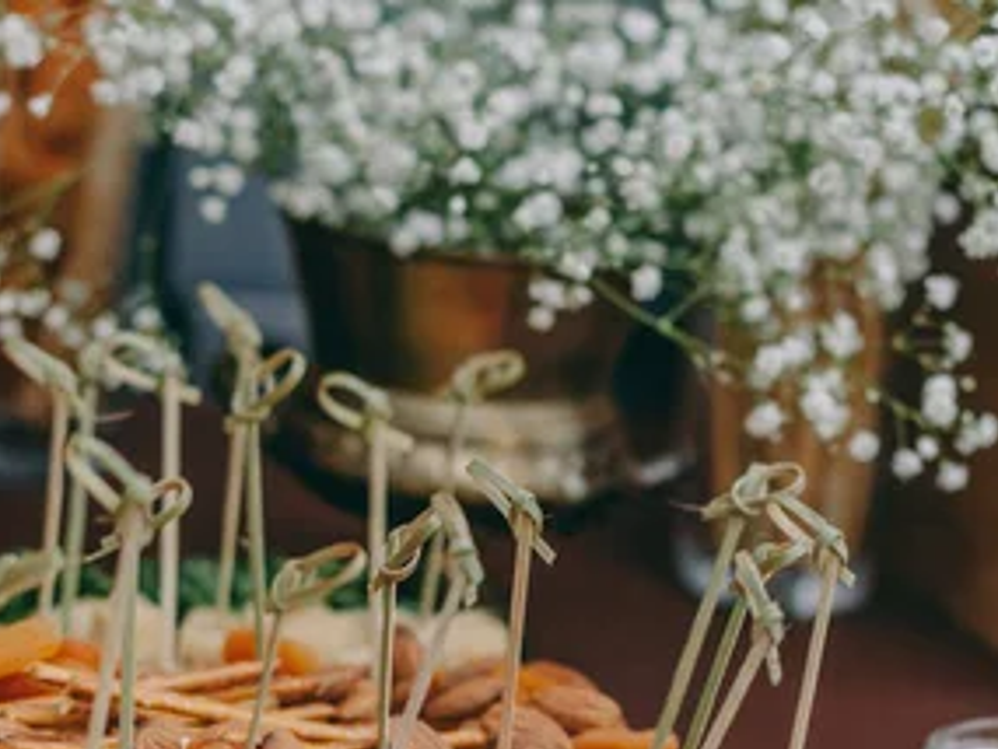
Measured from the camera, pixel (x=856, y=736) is 43 inches away.
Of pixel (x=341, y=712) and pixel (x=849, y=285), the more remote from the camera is pixel (x=849, y=285).
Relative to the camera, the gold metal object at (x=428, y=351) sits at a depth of 42 inches.
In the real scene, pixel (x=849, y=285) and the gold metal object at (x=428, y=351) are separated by 5 inches, point to point.
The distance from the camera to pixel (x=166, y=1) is 40 inches.
